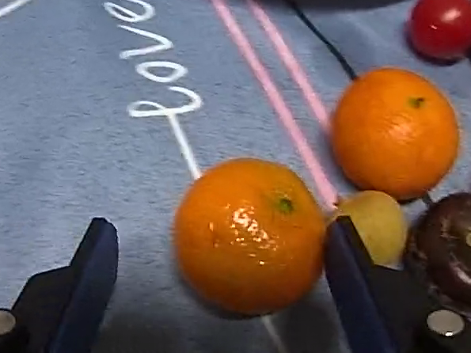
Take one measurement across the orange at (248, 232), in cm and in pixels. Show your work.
Actual size ~ 4.1 cm
Edges: (241, 315), (255, 159)
Size in the image = sqrt((255 - 241)**2 + (315 - 159)**2) = 157 px
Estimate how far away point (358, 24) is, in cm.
20.5
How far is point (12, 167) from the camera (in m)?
0.15
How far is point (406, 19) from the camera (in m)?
0.21
